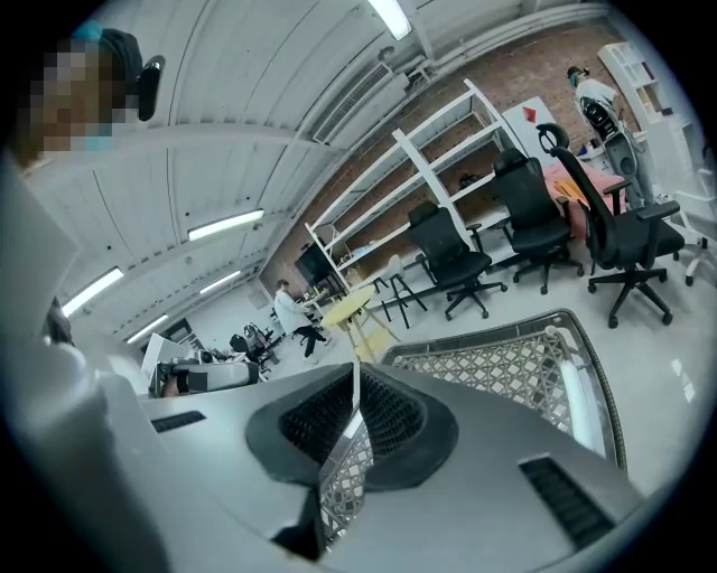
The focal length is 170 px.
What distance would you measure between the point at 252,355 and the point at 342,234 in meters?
3.708

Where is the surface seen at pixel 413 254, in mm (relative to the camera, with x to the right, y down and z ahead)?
(853, -448, 2584)

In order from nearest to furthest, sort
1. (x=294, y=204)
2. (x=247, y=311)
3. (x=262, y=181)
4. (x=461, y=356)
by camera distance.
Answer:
(x=461, y=356), (x=262, y=181), (x=294, y=204), (x=247, y=311)

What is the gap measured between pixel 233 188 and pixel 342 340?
3085mm

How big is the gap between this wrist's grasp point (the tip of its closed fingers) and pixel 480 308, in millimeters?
1796

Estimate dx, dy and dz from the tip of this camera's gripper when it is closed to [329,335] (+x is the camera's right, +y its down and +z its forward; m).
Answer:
(-0.641, 1.080, 3.429)

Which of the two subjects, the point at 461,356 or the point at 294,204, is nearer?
the point at 461,356

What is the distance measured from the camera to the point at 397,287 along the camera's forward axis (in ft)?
7.101

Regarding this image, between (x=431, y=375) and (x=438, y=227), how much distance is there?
65.86 inches

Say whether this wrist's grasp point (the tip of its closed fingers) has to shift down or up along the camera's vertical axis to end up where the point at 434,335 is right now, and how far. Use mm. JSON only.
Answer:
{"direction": "down", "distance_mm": 464}

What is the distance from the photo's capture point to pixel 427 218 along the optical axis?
175.2 centimetres

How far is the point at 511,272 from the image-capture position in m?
1.518

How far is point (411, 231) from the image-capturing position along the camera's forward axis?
5.901 feet

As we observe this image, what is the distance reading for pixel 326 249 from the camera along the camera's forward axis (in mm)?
2941

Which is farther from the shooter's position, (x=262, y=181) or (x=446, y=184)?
(x=262, y=181)

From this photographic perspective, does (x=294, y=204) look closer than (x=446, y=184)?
No

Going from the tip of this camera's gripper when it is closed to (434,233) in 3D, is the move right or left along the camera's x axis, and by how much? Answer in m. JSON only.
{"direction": "right", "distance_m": 0.822}

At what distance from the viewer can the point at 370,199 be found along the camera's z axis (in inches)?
108.20

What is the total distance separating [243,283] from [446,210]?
21.351ft

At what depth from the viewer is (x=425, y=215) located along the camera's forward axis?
1.739 metres

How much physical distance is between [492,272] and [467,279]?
83.2cm

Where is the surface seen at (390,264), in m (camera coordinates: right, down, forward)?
(0.402, -0.241, 2.201)

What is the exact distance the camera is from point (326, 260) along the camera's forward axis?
11.133ft

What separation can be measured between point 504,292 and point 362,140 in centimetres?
288.7

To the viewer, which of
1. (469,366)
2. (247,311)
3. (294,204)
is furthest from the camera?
(247,311)

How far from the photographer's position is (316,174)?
10.162 feet

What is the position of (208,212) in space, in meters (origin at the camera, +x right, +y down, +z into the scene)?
(-2.371, -1.114, 2.018)
